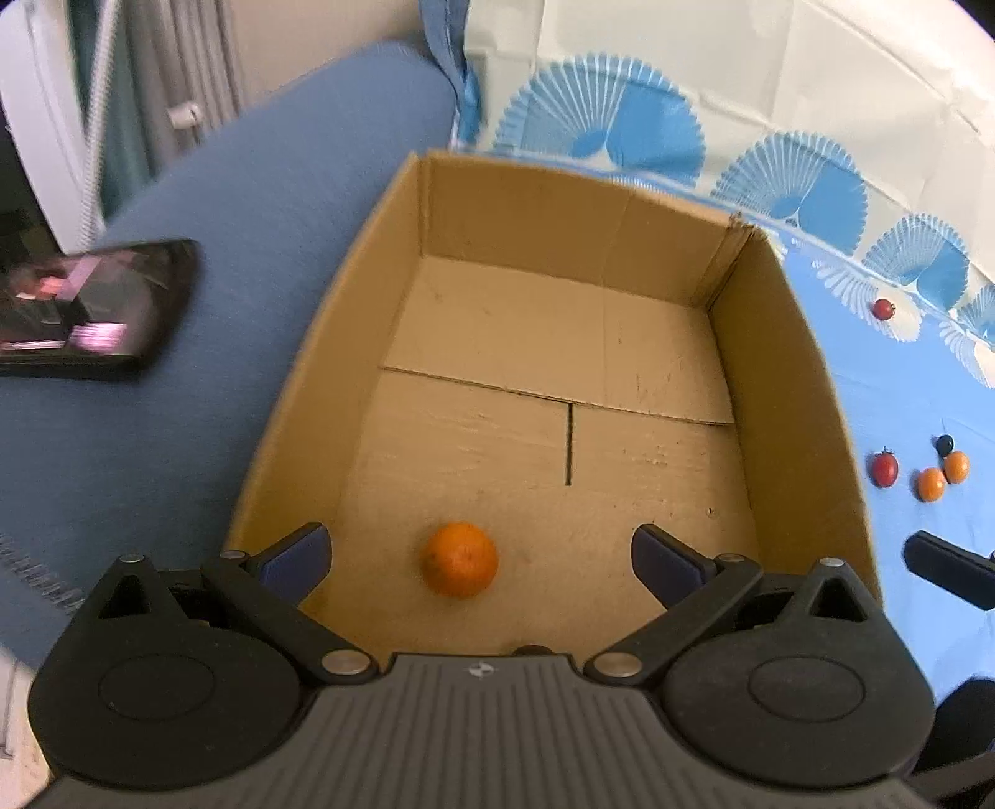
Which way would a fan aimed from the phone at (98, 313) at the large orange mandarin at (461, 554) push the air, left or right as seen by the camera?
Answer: Right.
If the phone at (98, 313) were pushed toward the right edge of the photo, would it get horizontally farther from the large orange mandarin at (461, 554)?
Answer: No.
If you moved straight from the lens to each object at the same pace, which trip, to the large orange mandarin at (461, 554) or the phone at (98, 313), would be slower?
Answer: The large orange mandarin.
